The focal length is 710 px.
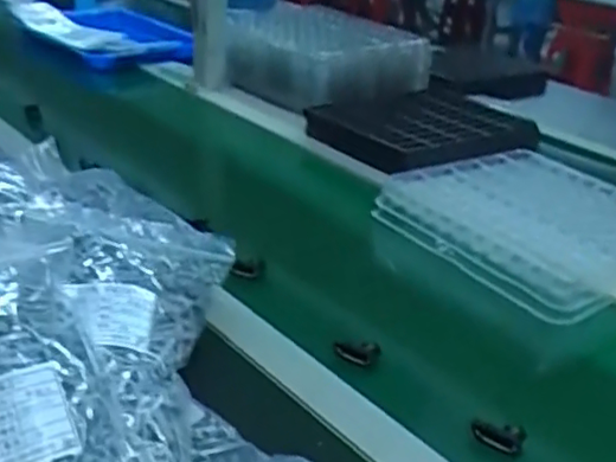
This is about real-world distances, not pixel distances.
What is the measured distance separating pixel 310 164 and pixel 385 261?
21.0 cm

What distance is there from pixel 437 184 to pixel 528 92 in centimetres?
60.7

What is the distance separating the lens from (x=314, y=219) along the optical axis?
1.026 metres

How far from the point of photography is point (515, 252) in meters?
0.690

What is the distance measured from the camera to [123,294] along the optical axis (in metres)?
0.473

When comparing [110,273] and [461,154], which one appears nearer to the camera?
[110,273]

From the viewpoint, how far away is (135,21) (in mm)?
1286

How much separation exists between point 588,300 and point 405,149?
0.323m

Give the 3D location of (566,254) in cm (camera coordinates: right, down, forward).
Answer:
(24.2, 2.2, 66.2)

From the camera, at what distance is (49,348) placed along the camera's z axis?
1.276 ft

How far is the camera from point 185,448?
44.7cm

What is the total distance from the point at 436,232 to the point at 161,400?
38.6 centimetres

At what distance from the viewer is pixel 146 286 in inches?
19.40

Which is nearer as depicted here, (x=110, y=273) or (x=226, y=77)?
(x=110, y=273)

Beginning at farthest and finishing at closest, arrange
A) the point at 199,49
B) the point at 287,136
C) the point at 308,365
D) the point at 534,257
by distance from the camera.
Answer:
the point at 199,49, the point at 287,136, the point at 534,257, the point at 308,365

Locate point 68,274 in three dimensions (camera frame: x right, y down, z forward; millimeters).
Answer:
(-163, 29, 486)

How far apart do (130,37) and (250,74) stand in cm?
24.0

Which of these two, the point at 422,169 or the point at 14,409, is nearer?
the point at 14,409

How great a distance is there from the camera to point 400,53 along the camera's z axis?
1097mm

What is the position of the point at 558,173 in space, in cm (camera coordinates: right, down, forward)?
(29.2, -6.7, 82.5)

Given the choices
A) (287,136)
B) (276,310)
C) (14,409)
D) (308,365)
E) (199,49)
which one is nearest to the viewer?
(14,409)

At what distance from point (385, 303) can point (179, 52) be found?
2.076 feet

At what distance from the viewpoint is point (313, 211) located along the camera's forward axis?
40.24 inches
